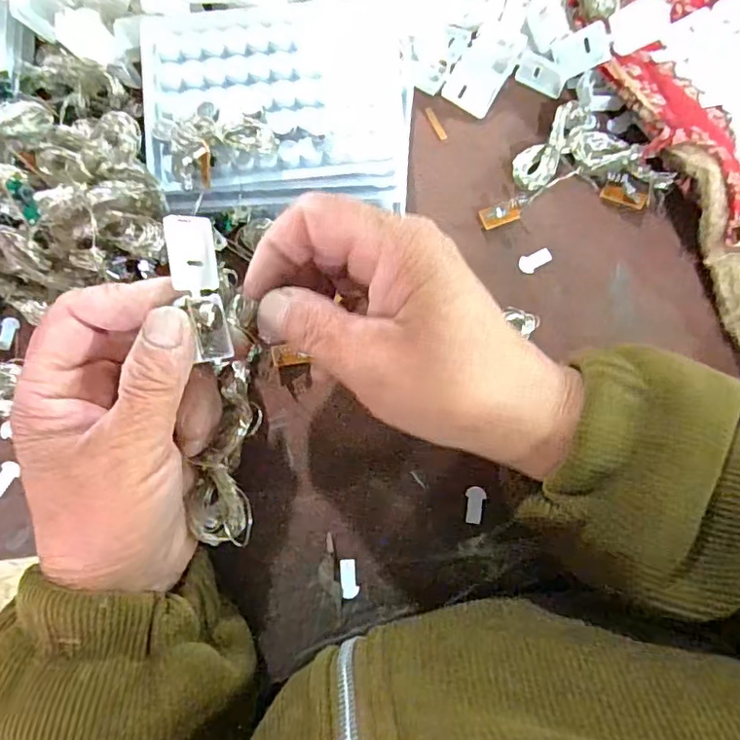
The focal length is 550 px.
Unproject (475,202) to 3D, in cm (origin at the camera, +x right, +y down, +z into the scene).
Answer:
(5.7, -9.0, 29.8)

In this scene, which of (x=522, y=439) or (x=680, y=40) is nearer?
(x=522, y=439)

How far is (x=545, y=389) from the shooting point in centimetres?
18.7

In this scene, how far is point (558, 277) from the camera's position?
0.959ft

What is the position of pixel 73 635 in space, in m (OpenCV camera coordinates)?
(-0.101, 0.090, 0.189)

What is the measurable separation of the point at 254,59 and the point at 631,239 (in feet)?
0.71

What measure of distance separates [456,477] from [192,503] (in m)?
0.12

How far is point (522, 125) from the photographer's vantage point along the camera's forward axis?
307mm

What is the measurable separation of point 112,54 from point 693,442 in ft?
1.07

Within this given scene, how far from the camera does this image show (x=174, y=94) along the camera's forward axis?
0.935 feet

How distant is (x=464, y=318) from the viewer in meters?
0.18

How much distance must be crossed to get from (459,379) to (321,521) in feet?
0.41

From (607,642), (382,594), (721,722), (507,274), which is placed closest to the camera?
(721,722)

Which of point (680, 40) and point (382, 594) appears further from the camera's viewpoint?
point (680, 40)

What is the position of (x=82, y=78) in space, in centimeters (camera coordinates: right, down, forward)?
(-14.5, -14.7, 28.0)

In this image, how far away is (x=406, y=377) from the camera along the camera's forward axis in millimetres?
180

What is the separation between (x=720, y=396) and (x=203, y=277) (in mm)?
195

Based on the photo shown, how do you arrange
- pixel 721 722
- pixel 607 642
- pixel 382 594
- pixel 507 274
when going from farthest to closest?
pixel 507 274 → pixel 382 594 → pixel 607 642 → pixel 721 722

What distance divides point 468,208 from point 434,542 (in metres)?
0.17

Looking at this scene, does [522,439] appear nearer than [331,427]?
Yes

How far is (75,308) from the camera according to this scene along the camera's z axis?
20.1 cm

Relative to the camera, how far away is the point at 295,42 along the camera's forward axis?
28.8 cm

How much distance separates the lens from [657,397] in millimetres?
191
